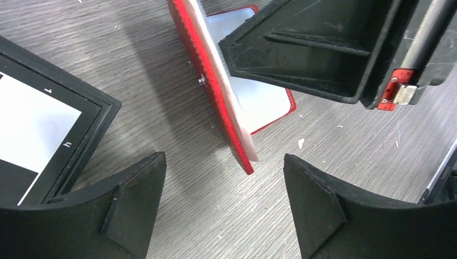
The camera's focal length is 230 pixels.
[request] From the wrist camera view, how far is the chessboard at x=37, y=124 from the fingertips?
[reply] 100mm
